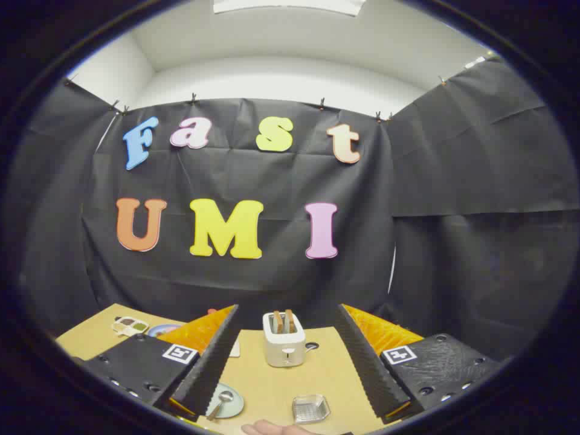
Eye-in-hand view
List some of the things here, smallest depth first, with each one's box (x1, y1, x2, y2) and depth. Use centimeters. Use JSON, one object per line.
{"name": "white toaster", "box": [263, 312, 306, 367], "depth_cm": 44.9}
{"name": "yellow letter", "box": [116, 198, 167, 252], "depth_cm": 74.8}
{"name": "pink letter", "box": [170, 117, 212, 149], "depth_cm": 86.2}
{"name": "yellow letter", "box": [190, 199, 263, 259], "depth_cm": 88.5}
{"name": "pink letter", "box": [304, 202, 338, 259], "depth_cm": 94.9}
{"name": "yellow letter", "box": [256, 117, 293, 152], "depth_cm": 95.1}
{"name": "yellow letter", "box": [327, 124, 360, 164], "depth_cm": 100.2}

